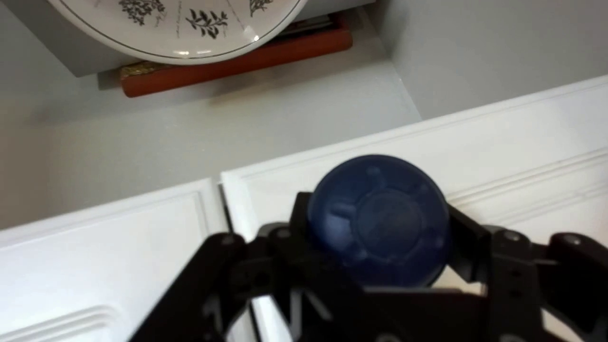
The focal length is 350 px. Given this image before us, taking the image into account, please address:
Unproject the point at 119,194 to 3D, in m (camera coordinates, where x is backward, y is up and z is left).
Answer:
(-0.576, -0.038, 0.307)

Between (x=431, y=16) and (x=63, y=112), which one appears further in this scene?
(x=63, y=112)

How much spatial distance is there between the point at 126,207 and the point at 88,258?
0.109 feet

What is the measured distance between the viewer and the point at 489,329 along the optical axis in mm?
72

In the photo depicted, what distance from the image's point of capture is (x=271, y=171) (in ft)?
0.731

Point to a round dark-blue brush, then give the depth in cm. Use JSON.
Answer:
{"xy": [375, 183], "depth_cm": 13.3}

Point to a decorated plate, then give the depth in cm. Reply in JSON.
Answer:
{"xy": [204, 42], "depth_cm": 53.9}

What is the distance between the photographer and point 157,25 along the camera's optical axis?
504 mm

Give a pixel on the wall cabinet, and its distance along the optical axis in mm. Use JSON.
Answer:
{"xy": [513, 128], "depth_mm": 248}

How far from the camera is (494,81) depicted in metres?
0.475

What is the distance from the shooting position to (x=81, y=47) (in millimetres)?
554

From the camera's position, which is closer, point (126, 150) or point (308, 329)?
point (308, 329)

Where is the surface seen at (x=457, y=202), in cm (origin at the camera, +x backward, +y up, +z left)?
(-22.1, -2.0, -9.7)

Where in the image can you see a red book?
(237, 64)

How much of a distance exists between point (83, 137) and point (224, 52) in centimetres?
30.0

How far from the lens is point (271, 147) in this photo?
61.5cm

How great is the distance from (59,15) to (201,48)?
0.632 feet

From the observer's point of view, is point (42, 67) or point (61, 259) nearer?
point (61, 259)

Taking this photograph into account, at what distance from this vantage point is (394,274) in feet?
0.397

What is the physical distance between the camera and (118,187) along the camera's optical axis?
581 mm

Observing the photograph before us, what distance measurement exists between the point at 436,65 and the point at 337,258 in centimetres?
53.4
